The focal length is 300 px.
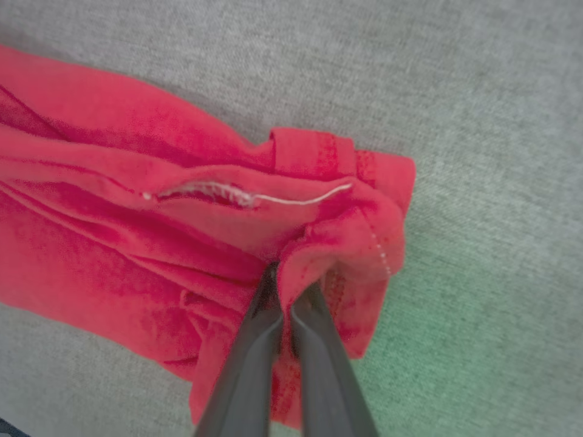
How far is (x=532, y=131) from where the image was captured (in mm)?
91

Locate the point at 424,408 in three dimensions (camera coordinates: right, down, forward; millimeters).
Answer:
(44, 63, 101)

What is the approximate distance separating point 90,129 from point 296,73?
0.228 ft

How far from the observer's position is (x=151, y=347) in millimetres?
107

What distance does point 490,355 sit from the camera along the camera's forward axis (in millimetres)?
97

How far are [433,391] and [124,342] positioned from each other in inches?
4.32

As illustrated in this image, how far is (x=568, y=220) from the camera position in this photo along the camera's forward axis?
0.092 m

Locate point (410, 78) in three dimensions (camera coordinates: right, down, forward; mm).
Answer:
(37, -43, 93)

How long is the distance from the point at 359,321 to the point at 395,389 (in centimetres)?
3.0

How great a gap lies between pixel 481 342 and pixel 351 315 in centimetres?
4.3

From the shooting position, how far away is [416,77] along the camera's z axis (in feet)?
0.306

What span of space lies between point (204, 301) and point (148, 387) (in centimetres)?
5.2

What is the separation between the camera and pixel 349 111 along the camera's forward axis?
0.095 metres

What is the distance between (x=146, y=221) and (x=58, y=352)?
7.8cm

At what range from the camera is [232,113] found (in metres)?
0.099

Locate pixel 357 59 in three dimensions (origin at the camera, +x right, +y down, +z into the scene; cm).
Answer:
(2.1, -5.0, 9.4)

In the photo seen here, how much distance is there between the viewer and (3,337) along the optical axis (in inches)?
4.94

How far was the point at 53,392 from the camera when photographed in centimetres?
12.5
